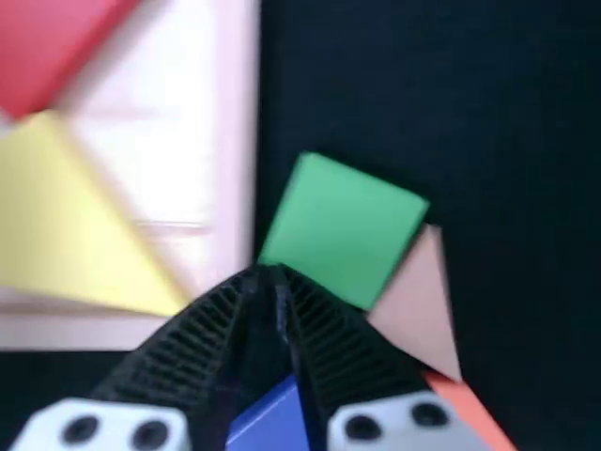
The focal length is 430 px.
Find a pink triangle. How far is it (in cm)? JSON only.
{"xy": [420, 304], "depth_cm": 12.5}
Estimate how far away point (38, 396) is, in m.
0.137
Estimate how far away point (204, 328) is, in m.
0.101
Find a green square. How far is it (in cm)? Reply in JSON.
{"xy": [345, 228], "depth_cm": 11.7}
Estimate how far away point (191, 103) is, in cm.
11.9
